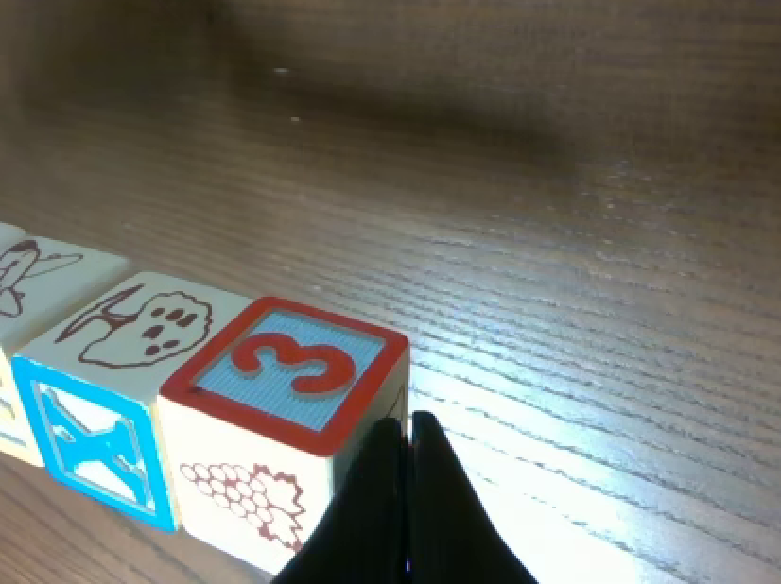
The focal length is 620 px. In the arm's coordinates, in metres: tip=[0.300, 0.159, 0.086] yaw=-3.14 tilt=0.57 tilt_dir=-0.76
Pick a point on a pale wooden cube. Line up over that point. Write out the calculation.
Pale wooden cube: at (273, 403)
Spot straight below the gripper: (527, 346)
Gap right in the picture ~ -0.013 m
Gap up in the picture ~ 0.011 m, after correcting for the viewing angle (in raw pixels, the point is below the landing spot)
Picture right, in the arm's axes = (cos(yaw), sin(yaw)) = (cos(-3.14), sin(-3.14)) = (-1.000, -0.002)
Picture up, in the arm's axes = (-sin(yaw), cos(yaw)) = (0.002, -1.000)
Move = gap right * picture right + gap up * picture up = -0.013 * (-1.000, -0.002) + 0.011 * (0.002, -1.000) = (0.013, -0.011) m
Goal = tip + move = (0.300, 0.159) + (0.013, -0.011) = (0.313, 0.148) m
Length of the move = sqrt(0.013**2 + (-0.011)**2) = 0.017 m
Lined up before moving (within 0.02 m)? 0.017 < 0.02, so yes
